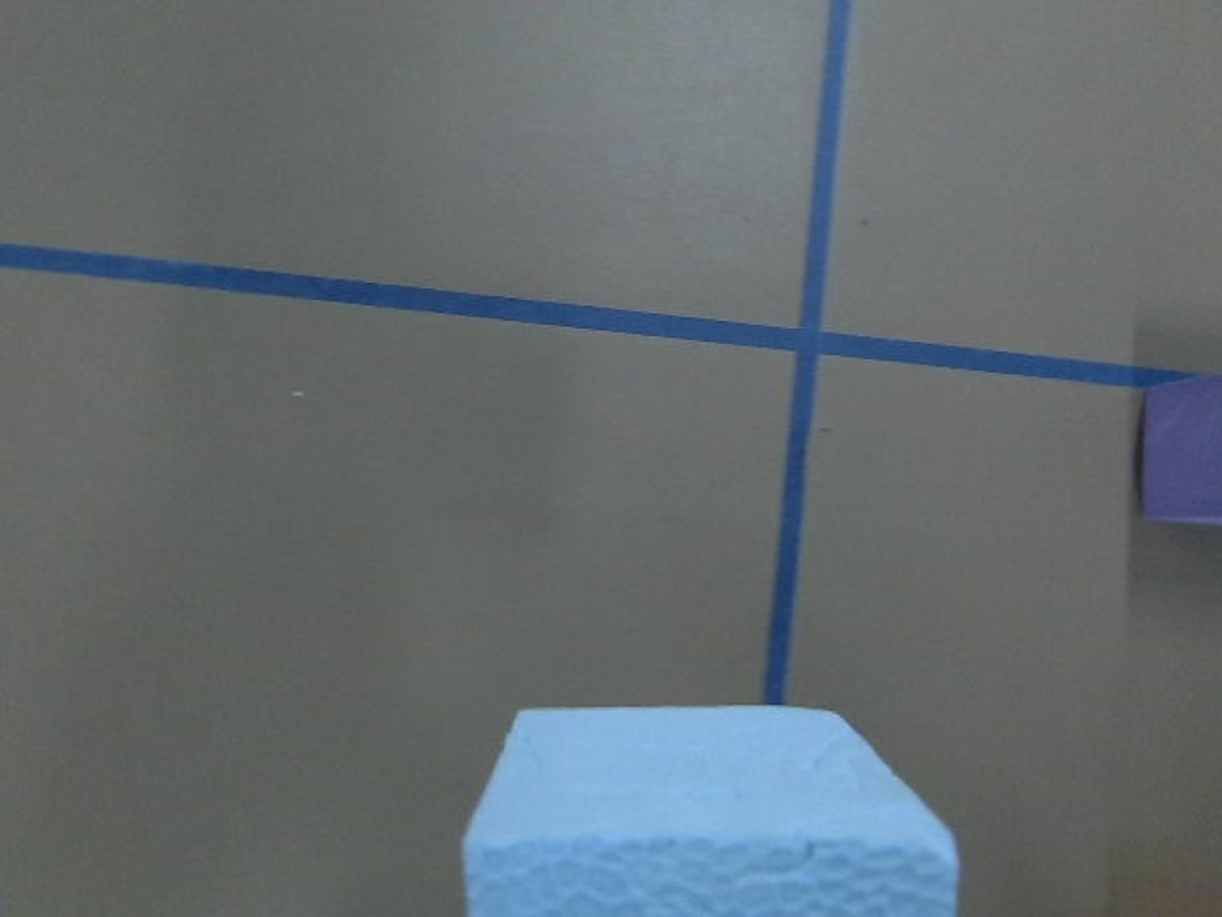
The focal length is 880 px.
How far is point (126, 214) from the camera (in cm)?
37.2
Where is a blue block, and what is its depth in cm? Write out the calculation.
Position in the image: (634, 810)
Edge pixels: (476, 811), (928, 811)
Size in the image = 928 - 476 = 452 px
Actual size ≈ 5.9 cm
Distance from the camera = focal length · actual size / size in the image = 880 · 5.9 / 452 = 11.5 cm
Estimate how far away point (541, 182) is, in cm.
39.1
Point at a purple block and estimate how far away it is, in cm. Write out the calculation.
Position in the image: (1180, 467)
Edge pixels: (1181, 383), (1181, 520)
Size in the image = 520 - 383 = 137 px
Actual size ≈ 6.4 cm
Distance from the camera = focal length · actual size / size in the image = 880 · 6.4 / 137 = 41.1 cm
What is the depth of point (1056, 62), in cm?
42.0
